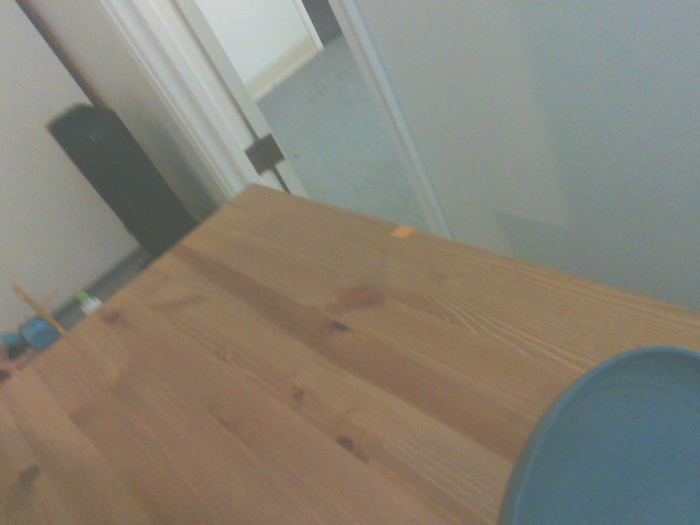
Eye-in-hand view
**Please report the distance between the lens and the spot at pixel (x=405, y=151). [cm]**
123.3

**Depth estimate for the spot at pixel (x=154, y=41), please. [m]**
1.989

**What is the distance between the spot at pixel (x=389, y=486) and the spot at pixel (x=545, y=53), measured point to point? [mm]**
588

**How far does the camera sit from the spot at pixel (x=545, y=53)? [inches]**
32.6

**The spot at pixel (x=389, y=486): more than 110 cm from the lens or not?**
no

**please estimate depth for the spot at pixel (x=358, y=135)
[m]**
3.074

